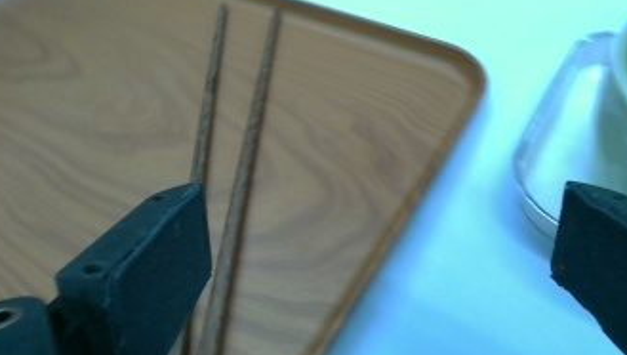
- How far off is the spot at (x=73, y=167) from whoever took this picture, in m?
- That's 0.215 m.
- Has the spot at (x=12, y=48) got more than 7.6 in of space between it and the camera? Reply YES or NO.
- YES.
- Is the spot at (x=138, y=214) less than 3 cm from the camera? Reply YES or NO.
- NO.
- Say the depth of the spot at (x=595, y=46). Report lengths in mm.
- 218 mm from the camera.
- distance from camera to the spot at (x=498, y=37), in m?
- About 0.257 m.
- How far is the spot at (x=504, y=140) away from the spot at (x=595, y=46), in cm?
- The distance is about 8.3 cm.
